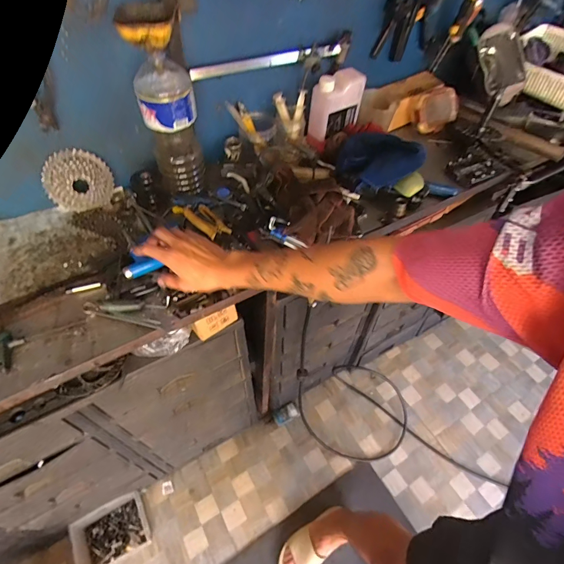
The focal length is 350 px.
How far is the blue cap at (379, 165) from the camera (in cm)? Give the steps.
Edges: (335, 160), (425, 160)
True span ≈ 21.4 cm
Apparent span = 425 − 335 = 90 px
Depth = focal length × true span ÷ apparent span = 350 × 21.4 ÷ 90 = 83.2 cm
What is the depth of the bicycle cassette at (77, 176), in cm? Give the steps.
Edges: (40, 179), (114, 179)
True span ≈ 15.6 cm
Apparent span = 114 − 40 = 74 px
Depth = focal length × true span ÷ apparent span = 350 × 15.6 ÷ 74 = 73.8 cm
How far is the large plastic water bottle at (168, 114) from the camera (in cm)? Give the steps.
Edges: (154, 51), (193, 194)
True span ≈ 30.0 cm
Apparent span = √((193 − 154)² + (194 − 51)²) = 148 px
Depth = focal length × true span ÷ apparent span = 350 × 30.0 ÷ 148 = 70.9 cm
